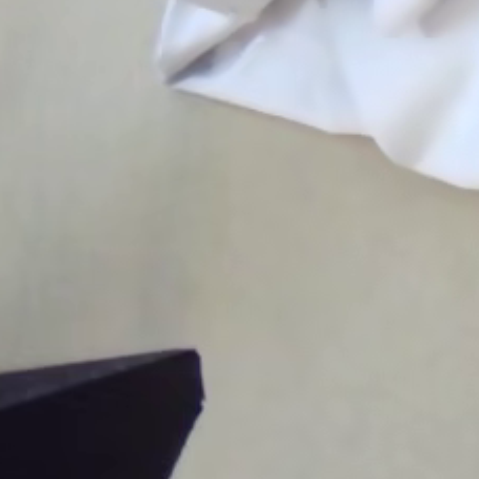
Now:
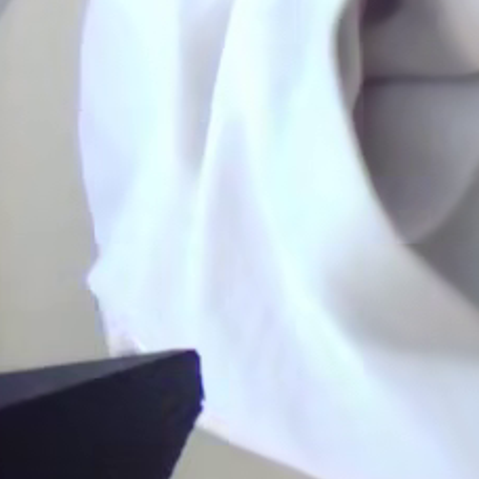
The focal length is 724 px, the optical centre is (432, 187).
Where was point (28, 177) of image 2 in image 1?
out of view
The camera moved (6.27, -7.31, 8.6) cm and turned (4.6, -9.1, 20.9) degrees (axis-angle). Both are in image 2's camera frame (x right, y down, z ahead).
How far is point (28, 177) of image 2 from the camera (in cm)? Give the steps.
Match in image 1: out of view, so can't triangulate
Depth by eye ≈ 48.5 cm
